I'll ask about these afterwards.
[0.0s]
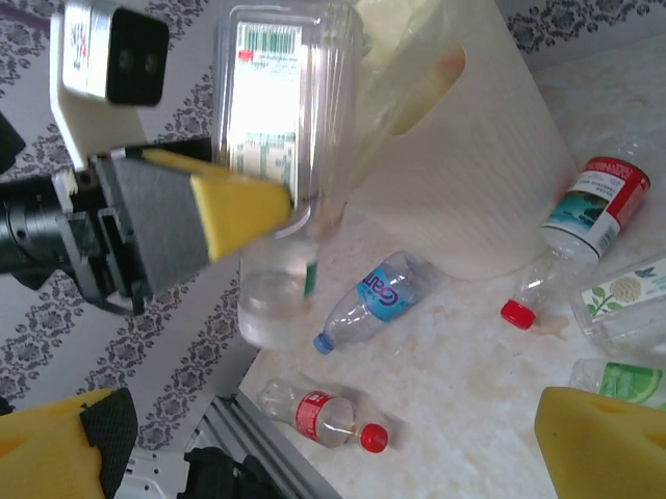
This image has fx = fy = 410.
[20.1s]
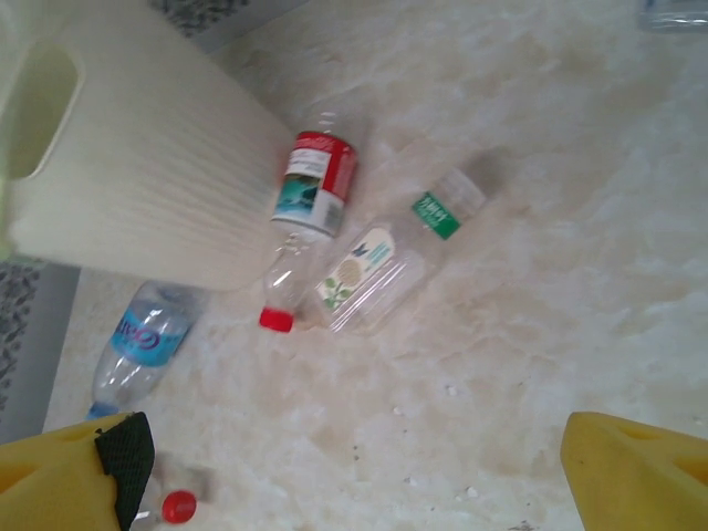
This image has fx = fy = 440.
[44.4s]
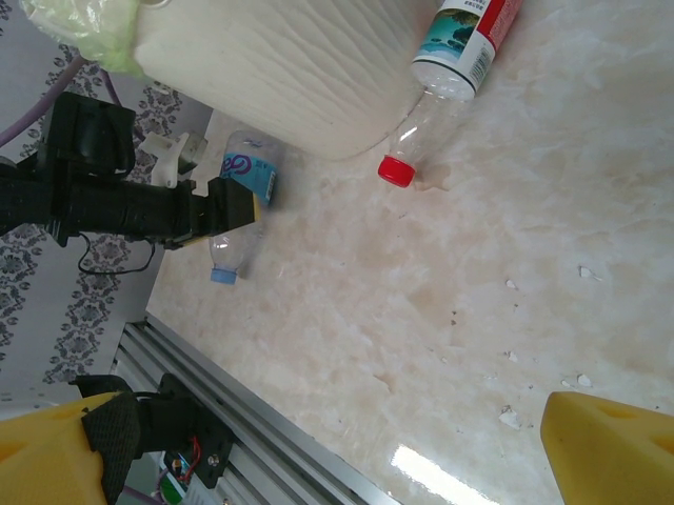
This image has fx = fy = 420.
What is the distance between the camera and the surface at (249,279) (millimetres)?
about 551 mm
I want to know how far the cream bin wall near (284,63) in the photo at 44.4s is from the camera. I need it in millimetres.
about 340 mm
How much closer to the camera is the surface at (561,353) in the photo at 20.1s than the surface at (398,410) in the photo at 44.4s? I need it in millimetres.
49 mm
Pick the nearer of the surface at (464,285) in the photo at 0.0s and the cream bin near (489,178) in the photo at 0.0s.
the cream bin near (489,178) in the photo at 0.0s
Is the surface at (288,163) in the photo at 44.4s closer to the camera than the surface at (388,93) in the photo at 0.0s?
no
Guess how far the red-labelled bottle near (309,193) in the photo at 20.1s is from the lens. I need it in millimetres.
about 402 mm
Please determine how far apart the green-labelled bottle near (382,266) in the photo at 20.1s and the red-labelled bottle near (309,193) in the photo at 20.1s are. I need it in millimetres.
about 113 mm
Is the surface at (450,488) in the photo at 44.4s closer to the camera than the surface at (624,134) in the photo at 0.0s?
yes
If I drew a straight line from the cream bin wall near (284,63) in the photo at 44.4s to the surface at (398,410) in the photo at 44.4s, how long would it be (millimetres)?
about 308 mm
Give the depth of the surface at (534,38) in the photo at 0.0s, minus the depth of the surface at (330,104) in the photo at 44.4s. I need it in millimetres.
234 mm
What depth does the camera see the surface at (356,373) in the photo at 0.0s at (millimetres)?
about 589 mm
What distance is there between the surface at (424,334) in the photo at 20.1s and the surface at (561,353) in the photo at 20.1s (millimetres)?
about 107 mm
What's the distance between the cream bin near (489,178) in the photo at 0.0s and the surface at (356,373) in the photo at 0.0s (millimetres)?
about 335 mm
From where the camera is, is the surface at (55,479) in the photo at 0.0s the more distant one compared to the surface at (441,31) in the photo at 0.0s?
no
